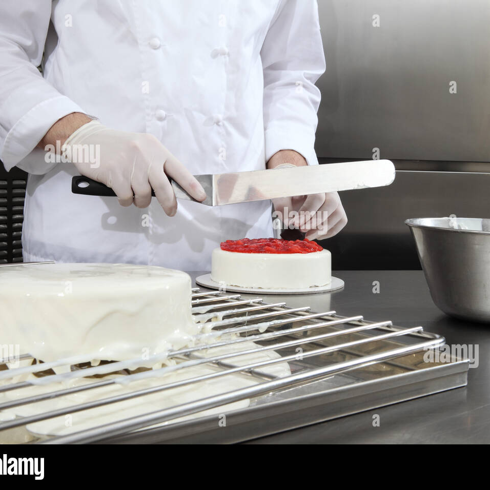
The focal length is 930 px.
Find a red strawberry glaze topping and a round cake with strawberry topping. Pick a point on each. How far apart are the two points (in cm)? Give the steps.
Red strawberry glaze topping: pixel (270, 246), depth ~ 127.5 cm
Round cake with strawberry topping: pixel (271, 263), depth ~ 122.5 cm
Gap across the image ~ 2.3 cm
Depth gap = 127.5 - 122.5 = 5.0 cm
Straight-line distance = sqrt(gap across the image**2 + depth gap**2) = sqrt(2.3**2 + 5.0**2) = 5.5 cm
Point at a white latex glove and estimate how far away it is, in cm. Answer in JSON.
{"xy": [130, 166], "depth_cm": 115.1}
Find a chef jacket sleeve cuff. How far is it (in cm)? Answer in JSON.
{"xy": [34, 134], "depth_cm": 119.2}
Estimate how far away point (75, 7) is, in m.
1.27
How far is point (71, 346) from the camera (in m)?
0.85
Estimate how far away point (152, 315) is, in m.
0.88
